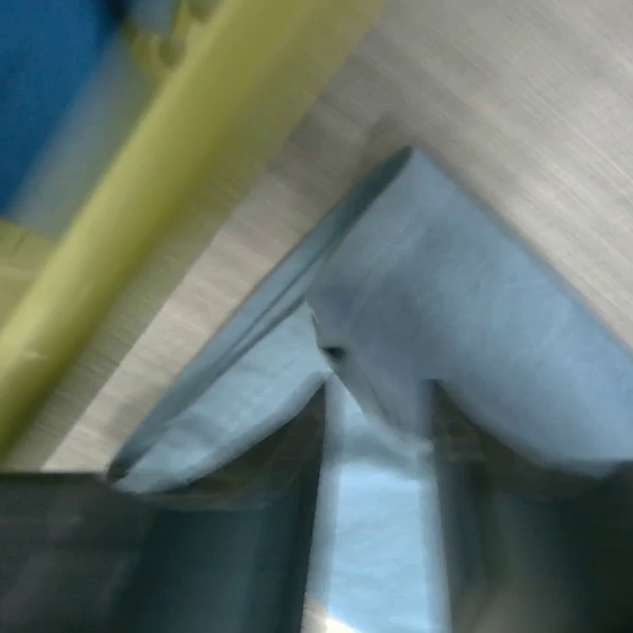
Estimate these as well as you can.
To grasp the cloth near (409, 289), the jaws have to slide right.
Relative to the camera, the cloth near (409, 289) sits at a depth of 221 mm.
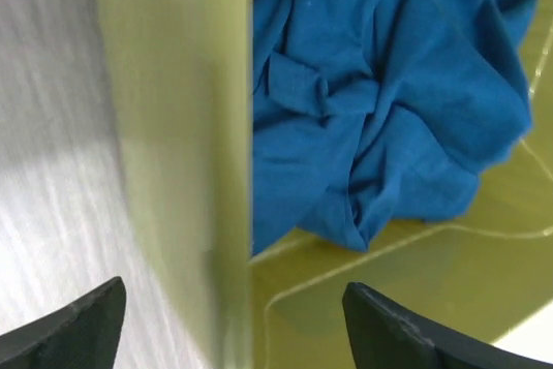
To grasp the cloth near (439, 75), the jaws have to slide right.
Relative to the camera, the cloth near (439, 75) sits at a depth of 260 mm.
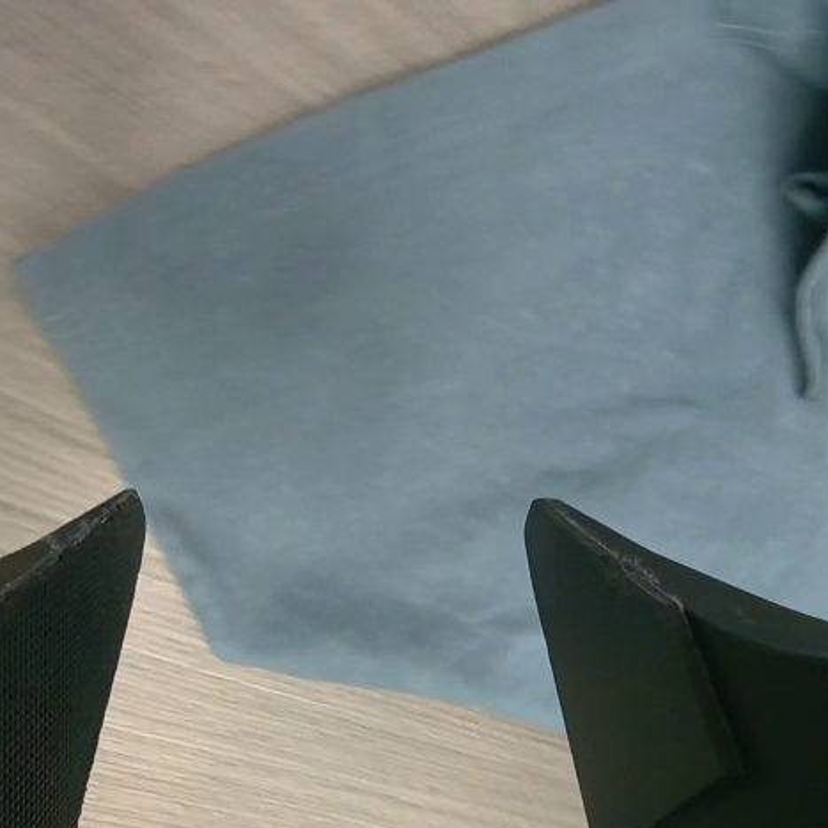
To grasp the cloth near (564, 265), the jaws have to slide right.
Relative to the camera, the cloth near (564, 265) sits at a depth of 230 mm.
